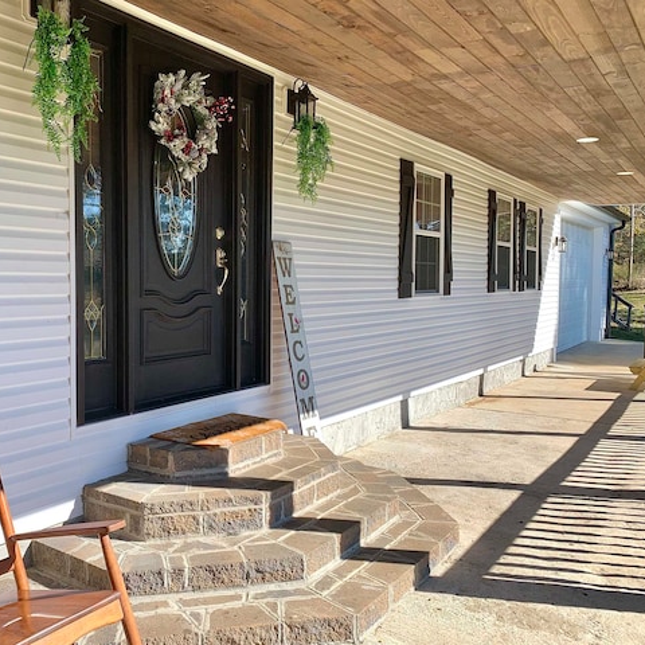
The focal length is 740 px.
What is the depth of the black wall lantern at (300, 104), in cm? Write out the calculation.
Opposite edges: (297, 79), (297, 128)
True size ≈ 33.0 cm
Size in the image = 128 − 79 = 49 px
Depth = focal length × true size / size in the image = 740 × 33.0 / 49 = 498.4 cm
